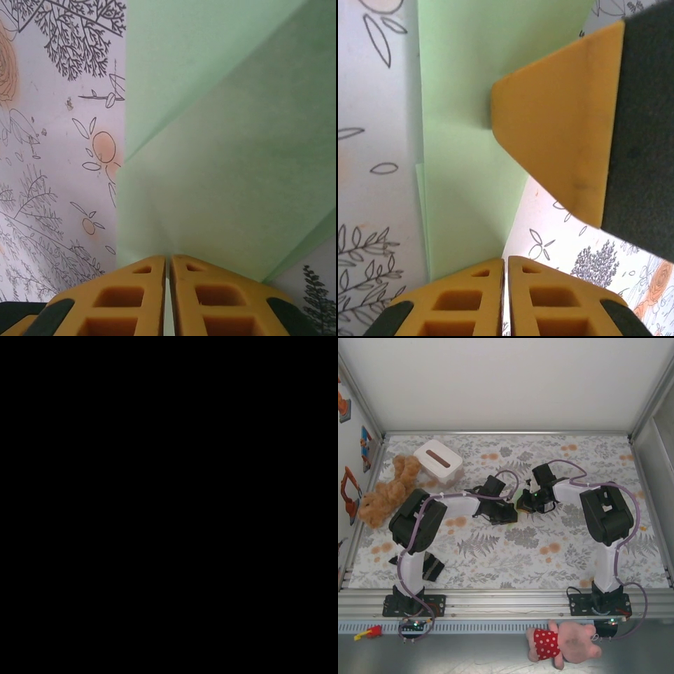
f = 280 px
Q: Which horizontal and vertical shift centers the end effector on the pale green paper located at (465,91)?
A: The horizontal and vertical correction to target the pale green paper located at (465,91) is 1.1 cm left and 5.9 cm up.
